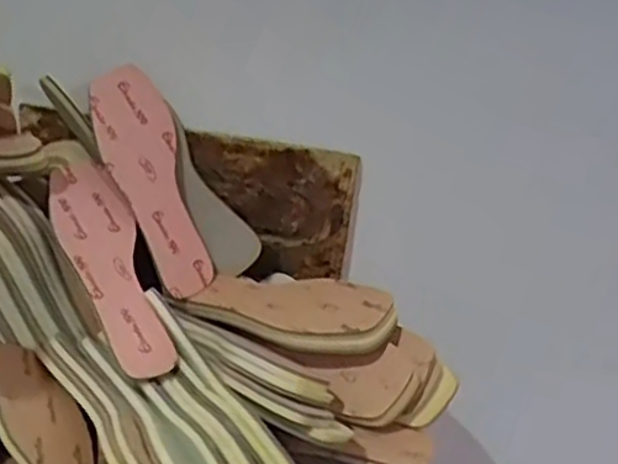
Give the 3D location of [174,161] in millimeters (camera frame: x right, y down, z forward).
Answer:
(-131, -69, 765)

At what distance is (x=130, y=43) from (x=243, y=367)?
318 millimetres

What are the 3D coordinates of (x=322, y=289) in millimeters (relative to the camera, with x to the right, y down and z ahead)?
(13, 54, 742)

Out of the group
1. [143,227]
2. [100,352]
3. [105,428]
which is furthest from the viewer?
[143,227]

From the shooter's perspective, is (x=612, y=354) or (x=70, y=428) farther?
(x=612, y=354)

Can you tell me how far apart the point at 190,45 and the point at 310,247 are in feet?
0.84

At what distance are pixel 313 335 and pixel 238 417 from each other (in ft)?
0.35

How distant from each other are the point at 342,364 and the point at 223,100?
10.59 inches

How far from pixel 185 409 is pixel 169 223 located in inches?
7.36

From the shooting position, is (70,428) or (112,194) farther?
(112,194)

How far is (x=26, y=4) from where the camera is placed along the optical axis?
75.3 cm

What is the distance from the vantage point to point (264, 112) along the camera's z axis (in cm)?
71.1

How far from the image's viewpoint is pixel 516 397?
887 mm

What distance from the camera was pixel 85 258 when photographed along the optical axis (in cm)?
69.9

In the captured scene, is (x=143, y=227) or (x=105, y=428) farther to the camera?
(x=143, y=227)

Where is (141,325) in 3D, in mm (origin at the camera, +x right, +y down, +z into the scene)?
(-149, 83, 695)

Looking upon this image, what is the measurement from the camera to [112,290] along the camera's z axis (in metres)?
0.70

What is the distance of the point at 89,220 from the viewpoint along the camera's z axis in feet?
2.38

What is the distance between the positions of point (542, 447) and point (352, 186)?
16.09 inches

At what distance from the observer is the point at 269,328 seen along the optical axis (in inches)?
28.43

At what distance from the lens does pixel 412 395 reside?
724mm

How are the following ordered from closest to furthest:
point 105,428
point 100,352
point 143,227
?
point 105,428 < point 100,352 < point 143,227

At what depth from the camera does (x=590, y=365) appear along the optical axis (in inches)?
32.50
